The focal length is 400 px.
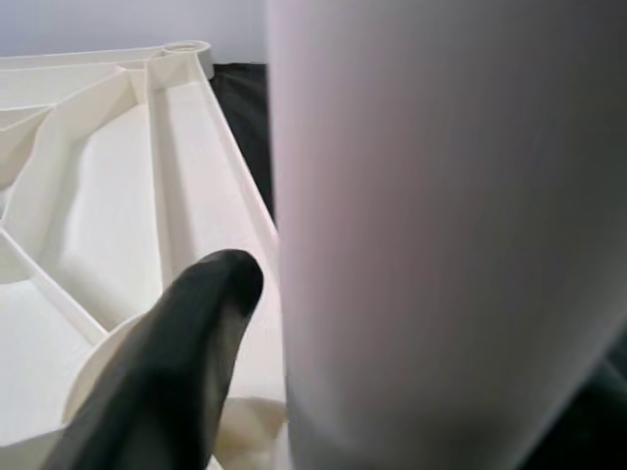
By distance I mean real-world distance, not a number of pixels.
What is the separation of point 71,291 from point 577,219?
0.697ft

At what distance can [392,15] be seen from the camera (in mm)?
45

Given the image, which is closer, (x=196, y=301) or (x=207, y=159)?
(x=196, y=301)

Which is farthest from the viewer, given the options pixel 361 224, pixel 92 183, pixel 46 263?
pixel 92 183

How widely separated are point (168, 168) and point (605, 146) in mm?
283

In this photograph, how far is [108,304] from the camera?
0.625 feet

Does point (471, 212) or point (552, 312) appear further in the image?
point (552, 312)

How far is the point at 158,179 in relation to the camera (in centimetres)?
28.2

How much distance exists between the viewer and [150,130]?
0.340 metres

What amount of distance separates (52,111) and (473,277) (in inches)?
15.36

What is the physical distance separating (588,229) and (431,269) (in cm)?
4.5

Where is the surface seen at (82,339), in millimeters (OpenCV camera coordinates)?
(-101, 47, 173)

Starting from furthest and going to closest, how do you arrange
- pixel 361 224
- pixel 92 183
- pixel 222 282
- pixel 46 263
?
1. pixel 92 183
2. pixel 46 263
3. pixel 222 282
4. pixel 361 224

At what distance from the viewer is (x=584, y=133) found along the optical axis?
63mm

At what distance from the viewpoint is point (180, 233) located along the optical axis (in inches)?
9.08

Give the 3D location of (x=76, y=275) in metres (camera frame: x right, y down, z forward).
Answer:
(-0.124, 0.023, 0.207)

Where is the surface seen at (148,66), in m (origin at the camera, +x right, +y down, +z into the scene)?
(-0.169, -0.170, 0.405)

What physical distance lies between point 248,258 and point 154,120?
1.016 feet

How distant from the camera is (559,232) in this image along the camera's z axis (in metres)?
0.079

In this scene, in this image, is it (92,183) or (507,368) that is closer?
(507,368)

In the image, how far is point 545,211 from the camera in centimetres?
7.4

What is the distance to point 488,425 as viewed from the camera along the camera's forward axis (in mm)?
64

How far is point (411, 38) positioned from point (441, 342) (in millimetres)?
46
